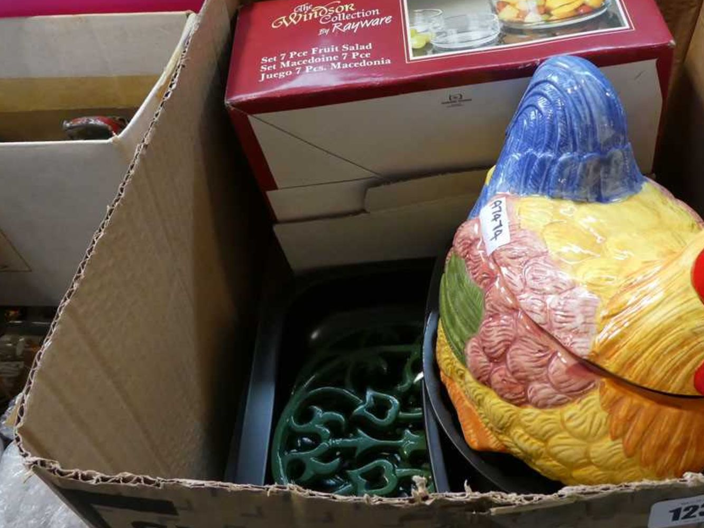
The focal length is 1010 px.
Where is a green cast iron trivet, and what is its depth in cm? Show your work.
Location: (357, 415)
Edge pixels: (320, 490), (402, 322)
Apparent span = √((402 − 320)² + (490 − 322)²) = 187 px
Real span ≈ 12.5 cm
Distance from the camera = focal length × real span ÷ apparent span = 1010 × 12.5 ÷ 187 = 67.5 cm
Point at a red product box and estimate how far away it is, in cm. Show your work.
Location: (430, 74)
Edge pixels: (235, 123), (661, 16)
Apparent span = √((661 − 235)² + (123 − 16)²) = 439 px
Real span ≈ 27.8 cm
Distance from the camera = focal length × real span ÷ apparent span = 1010 × 27.8 ÷ 439 = 64.0 cm
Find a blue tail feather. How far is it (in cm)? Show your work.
Location: (566, 139)
Edge pixels: (475, 214), (601, 74)
Apparent span = √((601 − 475)² + (214 − 74)²) = 188 px
Real span ≈ 10.5 cm
Distance from the camera = focal length × real span ÷ apparent span = 1010 × 10.5 ÷ 188 = 56.4 cm
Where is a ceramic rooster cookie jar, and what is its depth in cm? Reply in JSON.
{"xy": [624, 294], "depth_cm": 50.6}
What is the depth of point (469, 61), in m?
0.618
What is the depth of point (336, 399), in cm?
69.7
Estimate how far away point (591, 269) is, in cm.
52.5
